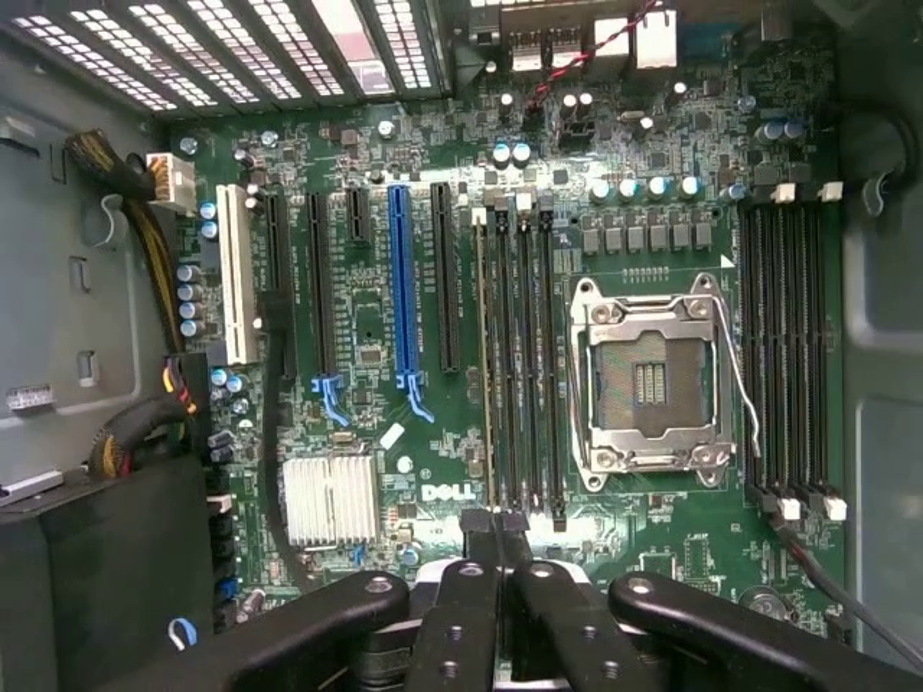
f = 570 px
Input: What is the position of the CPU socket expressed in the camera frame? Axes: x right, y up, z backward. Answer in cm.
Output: (9.1, -1.2, -27.3)
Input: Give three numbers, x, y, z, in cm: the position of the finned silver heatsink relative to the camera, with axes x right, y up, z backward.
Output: (-6.5, -7.2, -28.2)
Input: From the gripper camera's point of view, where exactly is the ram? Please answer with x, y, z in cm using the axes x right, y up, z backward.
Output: (1.3, -0.8, -27.7)
